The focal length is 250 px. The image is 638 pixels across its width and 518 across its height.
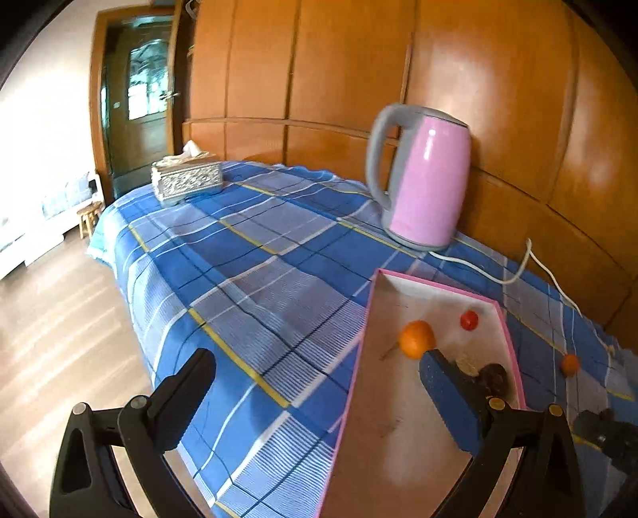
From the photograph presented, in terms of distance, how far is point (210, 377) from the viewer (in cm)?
9.5

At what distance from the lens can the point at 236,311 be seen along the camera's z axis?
267 millimetres

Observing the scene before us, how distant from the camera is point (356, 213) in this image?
504mm

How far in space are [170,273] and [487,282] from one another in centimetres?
51.3

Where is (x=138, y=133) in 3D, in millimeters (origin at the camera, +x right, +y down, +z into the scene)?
(-2757, -2228, 2531)

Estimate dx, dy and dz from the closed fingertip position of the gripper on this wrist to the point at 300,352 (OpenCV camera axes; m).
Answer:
(-0.016, 0.039, 0.104)

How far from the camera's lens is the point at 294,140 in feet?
2.311

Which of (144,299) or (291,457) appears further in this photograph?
(144,299)

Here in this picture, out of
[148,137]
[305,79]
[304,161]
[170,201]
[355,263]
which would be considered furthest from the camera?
[148,137]

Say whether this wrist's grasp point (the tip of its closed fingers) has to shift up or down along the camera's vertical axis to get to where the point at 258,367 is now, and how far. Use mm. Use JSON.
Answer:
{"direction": "down", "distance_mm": 49}

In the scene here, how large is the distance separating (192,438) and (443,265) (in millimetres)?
444

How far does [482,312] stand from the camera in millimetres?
287

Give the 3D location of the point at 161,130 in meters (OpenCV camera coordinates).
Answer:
(-2.419, -2.302, 2.726)

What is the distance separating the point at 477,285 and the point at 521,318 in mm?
104

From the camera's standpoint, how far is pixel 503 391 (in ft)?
0.585

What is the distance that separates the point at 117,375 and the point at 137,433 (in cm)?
93.9

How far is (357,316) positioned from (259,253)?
18.1cm

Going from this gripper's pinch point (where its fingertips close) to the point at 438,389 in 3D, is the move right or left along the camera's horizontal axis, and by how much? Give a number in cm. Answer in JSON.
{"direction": "right", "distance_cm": 5.0}

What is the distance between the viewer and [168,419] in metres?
0.061

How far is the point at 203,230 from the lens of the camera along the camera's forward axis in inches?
16.18

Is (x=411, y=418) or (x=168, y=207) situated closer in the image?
(x=411, y=418)

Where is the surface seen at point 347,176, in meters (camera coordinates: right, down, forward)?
(0.089, -0.294, 0.664)

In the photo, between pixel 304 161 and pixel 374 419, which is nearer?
pixel 374 419

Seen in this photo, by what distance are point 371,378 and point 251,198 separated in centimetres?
46.9

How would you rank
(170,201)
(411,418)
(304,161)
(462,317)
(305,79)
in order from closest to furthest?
1. (411,418)
2. (462,317)
3. (170,201)
4. (305,79)
5. (304,161)

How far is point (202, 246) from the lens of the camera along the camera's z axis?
368 mm

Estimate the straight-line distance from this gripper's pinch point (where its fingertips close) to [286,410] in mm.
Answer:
102
